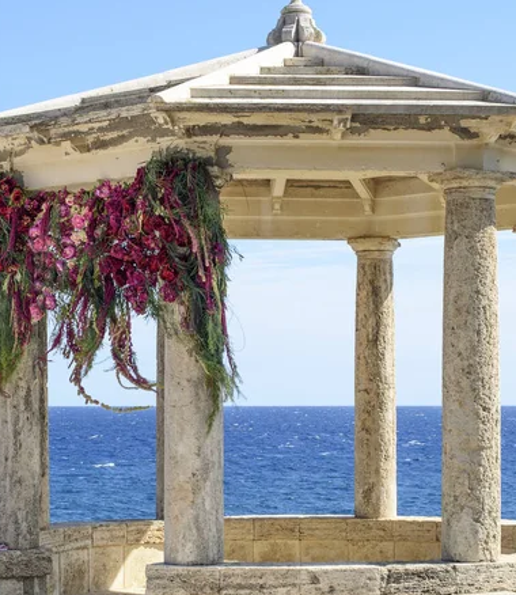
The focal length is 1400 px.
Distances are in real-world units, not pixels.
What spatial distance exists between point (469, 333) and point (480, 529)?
175cm

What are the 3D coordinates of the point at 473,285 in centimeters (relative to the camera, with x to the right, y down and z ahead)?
(194, -10, 1269)

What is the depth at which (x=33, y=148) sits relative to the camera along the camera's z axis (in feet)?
44.1

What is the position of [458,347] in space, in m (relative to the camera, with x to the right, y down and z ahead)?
(1.81, 0.45, 12.71)

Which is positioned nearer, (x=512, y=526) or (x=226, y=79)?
(x=226, y=79)

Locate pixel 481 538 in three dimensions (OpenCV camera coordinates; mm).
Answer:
(1993, 2151, 12535)

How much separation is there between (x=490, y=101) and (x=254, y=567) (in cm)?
453

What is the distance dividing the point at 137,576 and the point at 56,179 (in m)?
5.75

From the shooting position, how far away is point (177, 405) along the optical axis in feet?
40.4

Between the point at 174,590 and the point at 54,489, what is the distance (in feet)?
224

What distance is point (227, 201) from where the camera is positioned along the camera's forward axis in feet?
58.0

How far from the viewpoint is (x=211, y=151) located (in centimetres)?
1239

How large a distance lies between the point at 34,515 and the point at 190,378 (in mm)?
2691

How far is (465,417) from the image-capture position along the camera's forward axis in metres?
12.6

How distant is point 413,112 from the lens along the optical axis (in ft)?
39.5

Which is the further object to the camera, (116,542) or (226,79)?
(116,542)

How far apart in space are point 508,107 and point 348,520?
7.30 m

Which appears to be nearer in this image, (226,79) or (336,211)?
(226,79)

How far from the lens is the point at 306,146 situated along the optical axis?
12592mm

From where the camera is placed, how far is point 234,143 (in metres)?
12.4

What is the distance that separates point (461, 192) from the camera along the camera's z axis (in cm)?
1275
